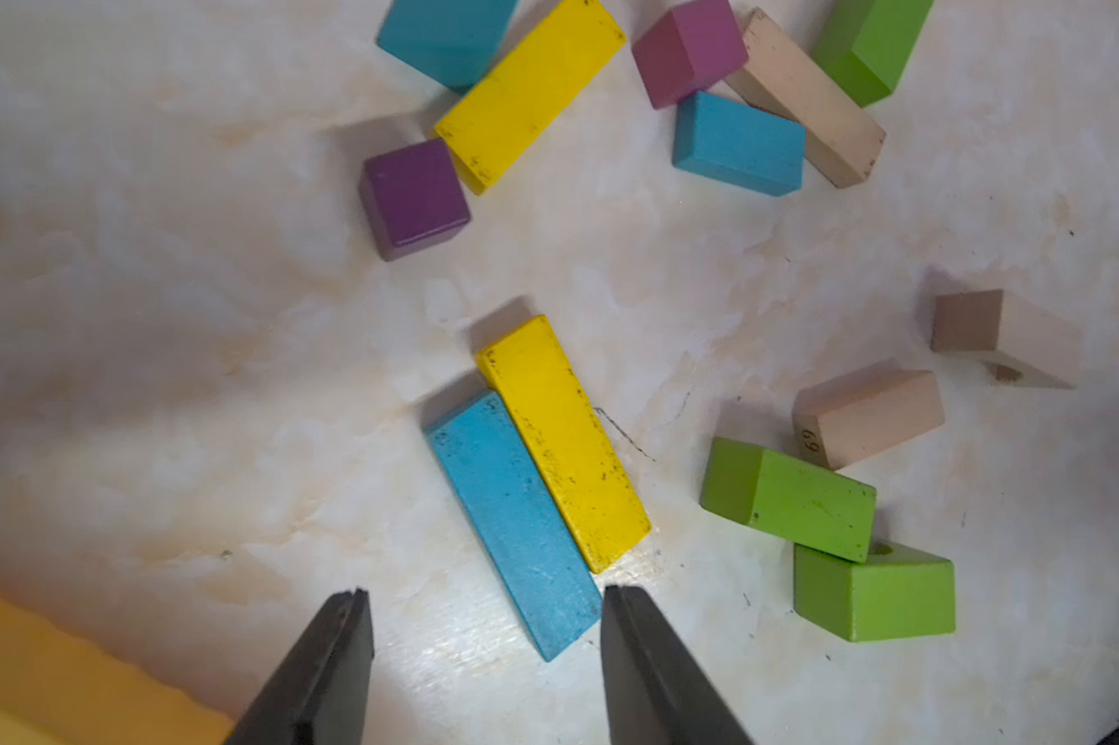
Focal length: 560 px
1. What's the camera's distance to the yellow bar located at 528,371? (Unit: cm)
Close to 21 cm.
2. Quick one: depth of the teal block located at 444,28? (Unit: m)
I'd say 0.21 m.
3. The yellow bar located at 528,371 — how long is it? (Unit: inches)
It's 4 in long.
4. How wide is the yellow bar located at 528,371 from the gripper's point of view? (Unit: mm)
About 29 mm.
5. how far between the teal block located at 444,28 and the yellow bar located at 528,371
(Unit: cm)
My estimate is 12 cm.
